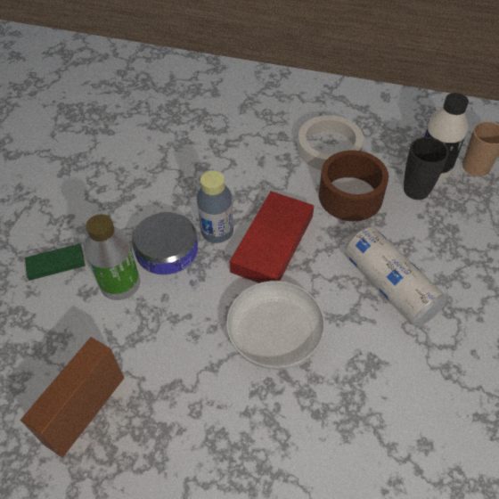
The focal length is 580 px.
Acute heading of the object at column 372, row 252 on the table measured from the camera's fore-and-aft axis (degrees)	33°
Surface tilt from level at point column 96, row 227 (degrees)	0°
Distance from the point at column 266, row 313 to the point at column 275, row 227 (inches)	4.8 in
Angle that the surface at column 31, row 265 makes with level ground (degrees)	0°
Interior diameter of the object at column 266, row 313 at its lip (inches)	4.4 in
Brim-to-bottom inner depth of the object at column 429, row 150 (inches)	3.0 in
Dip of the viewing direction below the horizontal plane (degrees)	54°
